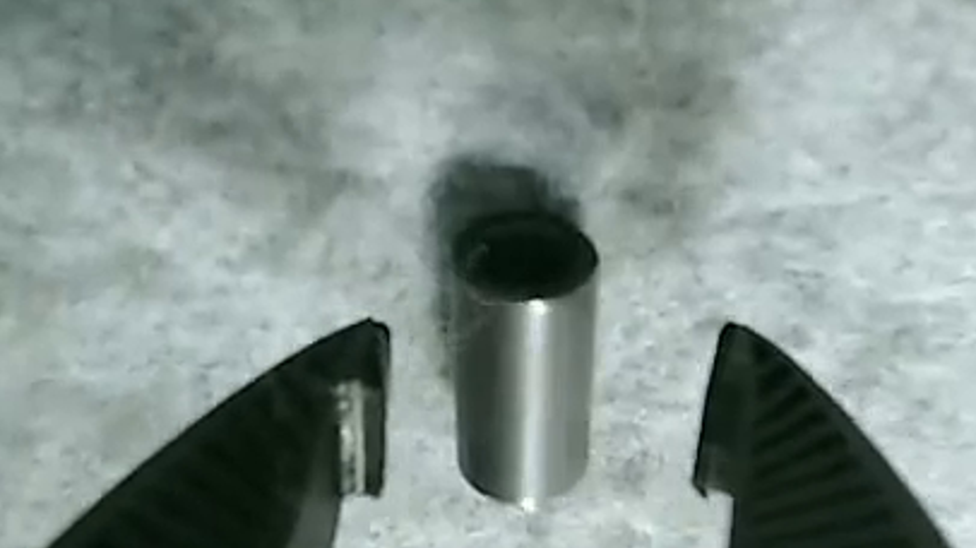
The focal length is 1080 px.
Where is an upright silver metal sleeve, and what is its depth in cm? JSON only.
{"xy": [527, 354], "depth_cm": 12.6}
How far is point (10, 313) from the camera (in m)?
0.161
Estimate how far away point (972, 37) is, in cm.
12.8
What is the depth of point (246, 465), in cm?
10.2
